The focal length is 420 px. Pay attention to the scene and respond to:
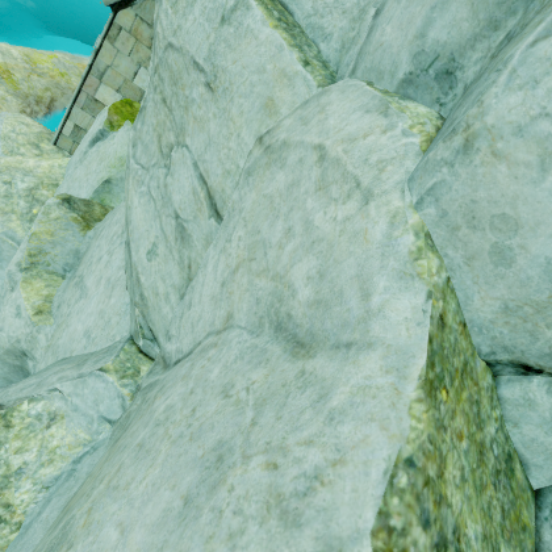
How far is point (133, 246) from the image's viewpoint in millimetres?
3407

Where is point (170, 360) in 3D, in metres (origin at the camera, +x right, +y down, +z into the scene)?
(-0.52, 0.43, 2.13)

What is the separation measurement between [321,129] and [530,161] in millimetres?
693

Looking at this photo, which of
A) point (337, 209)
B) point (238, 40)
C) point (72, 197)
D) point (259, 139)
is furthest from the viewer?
point (72, 197)

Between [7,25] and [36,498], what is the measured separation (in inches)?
1113

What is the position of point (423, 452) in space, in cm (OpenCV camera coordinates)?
(28, 33, 75)

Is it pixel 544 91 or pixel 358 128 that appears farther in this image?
pixel 358 128

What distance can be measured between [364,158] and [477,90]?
310mm

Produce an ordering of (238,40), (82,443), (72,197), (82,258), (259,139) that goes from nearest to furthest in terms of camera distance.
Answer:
(259,139)
(238,40)
(82,443)
(82,258)
(72,197)

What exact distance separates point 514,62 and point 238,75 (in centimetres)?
165

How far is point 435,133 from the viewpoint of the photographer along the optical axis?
1094mm

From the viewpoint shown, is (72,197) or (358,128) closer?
(358,128)

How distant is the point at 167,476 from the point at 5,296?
19.2ft

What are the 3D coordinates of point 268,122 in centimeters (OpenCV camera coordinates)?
(-3, -75, 213)

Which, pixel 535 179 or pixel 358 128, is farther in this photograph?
pixel 358 128

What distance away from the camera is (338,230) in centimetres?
112

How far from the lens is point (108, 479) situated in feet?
4.25

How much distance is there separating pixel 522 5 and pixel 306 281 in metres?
0.84

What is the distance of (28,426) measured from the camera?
3.14m

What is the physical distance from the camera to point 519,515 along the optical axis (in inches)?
38.7

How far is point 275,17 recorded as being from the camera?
213 centimetres

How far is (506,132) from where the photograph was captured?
80 cm

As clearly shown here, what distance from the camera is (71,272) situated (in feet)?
19.3
